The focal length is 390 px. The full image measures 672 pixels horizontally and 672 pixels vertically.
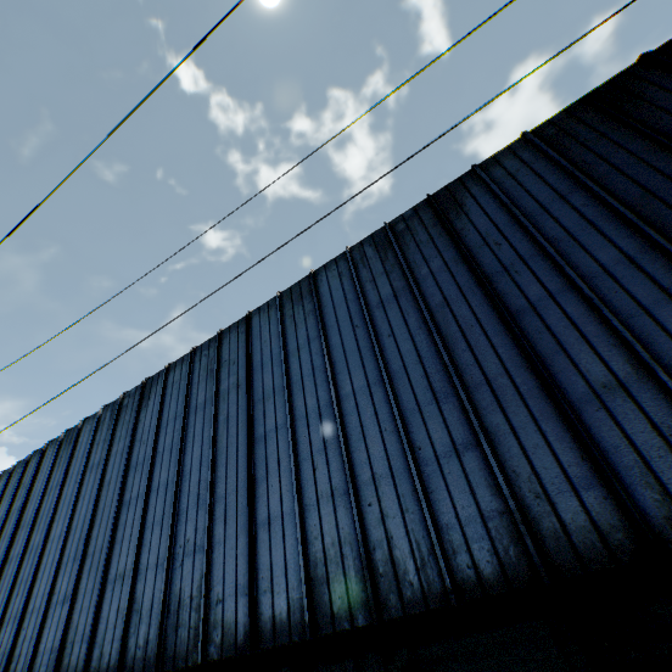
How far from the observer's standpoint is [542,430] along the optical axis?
276 inches

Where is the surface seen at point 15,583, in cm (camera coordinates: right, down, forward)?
(-1179, 908, 1370)

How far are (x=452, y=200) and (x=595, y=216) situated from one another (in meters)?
3.68

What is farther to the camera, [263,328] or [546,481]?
[263,328]

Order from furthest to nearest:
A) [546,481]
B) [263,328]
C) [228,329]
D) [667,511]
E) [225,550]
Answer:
[228,329] → [263,328] → [225,550] → [546,481] → [667,511]

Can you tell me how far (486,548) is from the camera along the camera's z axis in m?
6.57

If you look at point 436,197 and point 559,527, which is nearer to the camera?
point 559,527

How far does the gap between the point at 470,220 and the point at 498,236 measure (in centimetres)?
105

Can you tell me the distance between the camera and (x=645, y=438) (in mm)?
6193

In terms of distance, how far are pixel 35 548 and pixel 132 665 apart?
8111 mm

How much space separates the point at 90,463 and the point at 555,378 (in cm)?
1635

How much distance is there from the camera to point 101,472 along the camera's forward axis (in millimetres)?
13986

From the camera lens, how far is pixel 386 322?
10.2m

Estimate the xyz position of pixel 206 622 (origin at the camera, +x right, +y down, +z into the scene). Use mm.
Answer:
(-2948, 6461, 8671)

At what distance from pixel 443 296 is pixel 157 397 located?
1126 cm

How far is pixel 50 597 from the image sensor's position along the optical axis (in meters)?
12.1

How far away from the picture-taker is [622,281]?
753 cm

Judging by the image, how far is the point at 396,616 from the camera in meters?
6.76

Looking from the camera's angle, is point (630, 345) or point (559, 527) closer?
point (559, 527)

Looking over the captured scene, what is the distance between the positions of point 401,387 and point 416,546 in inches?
126

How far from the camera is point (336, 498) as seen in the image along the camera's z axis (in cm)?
846

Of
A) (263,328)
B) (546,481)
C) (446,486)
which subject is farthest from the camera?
(263,328)

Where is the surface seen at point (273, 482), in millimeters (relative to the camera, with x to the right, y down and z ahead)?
(-1584, 3635, 9606)
